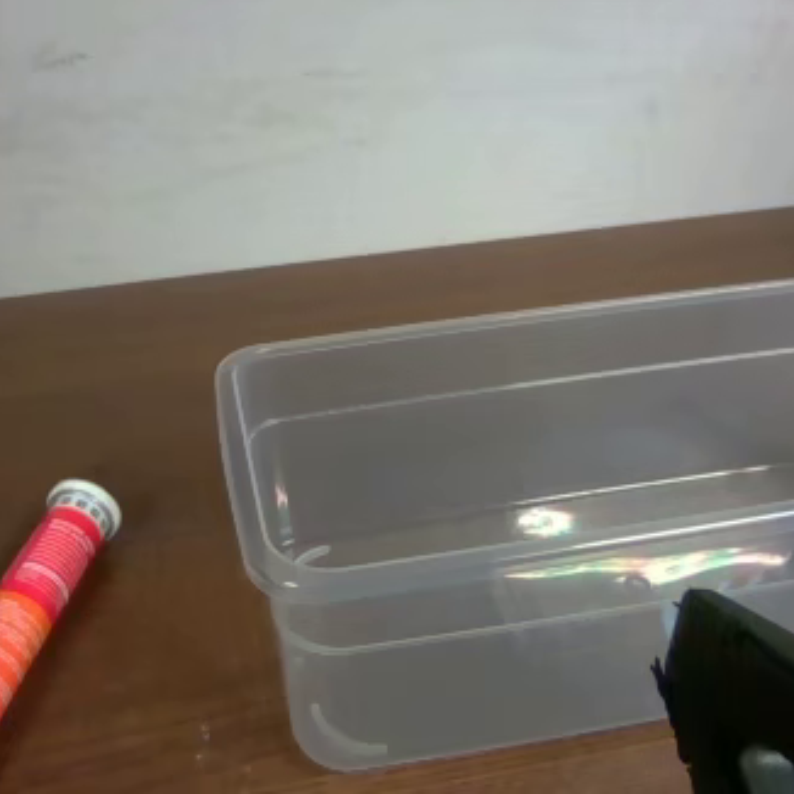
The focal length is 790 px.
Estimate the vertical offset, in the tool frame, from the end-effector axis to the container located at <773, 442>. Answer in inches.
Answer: down: 5.0
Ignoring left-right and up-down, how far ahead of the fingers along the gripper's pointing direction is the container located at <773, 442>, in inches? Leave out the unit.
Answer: 9.8
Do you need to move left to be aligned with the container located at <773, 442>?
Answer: no
